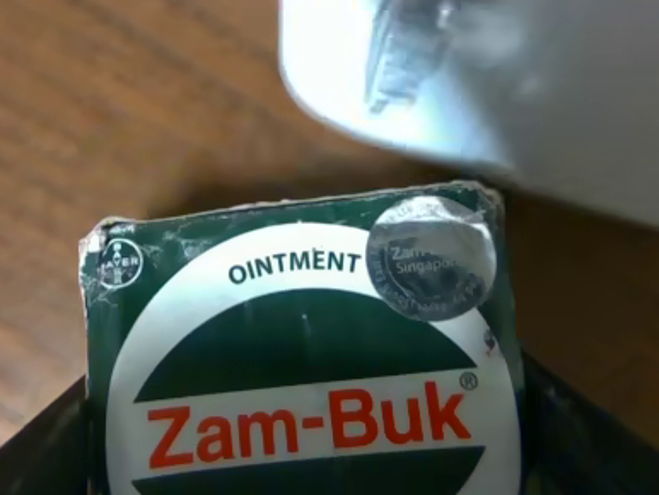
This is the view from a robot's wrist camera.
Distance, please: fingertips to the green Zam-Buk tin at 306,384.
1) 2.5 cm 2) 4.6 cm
1
